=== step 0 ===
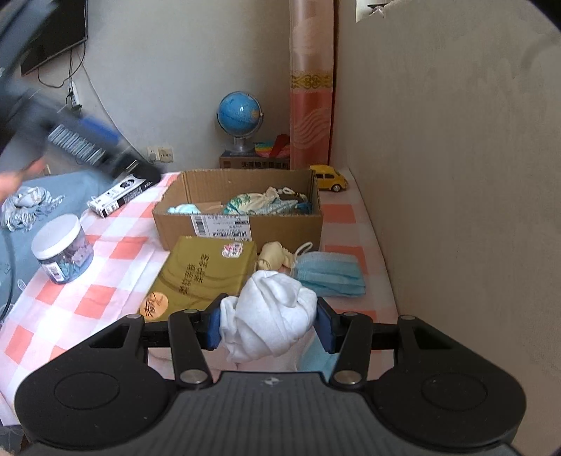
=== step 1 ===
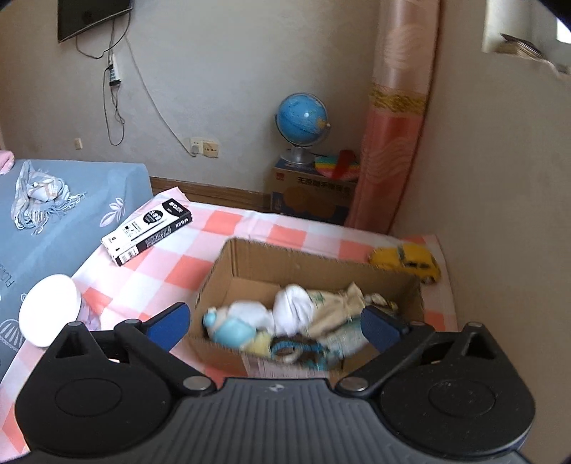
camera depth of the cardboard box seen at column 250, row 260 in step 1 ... 33cm
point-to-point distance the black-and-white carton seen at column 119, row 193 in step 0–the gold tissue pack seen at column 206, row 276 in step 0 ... 39cm
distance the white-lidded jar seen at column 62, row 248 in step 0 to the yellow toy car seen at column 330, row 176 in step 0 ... 49cm
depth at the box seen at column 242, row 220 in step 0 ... 33cm
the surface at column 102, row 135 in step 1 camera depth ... 140cm
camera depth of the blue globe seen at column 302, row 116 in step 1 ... 90cm
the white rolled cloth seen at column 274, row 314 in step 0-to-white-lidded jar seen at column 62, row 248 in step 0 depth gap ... 19cm
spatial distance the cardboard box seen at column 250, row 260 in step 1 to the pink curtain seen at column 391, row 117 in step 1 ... 58cm
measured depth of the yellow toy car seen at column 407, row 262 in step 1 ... 35cm
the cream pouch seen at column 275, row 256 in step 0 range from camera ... 33cm
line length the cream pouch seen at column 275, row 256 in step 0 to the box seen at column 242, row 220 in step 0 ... 6cm
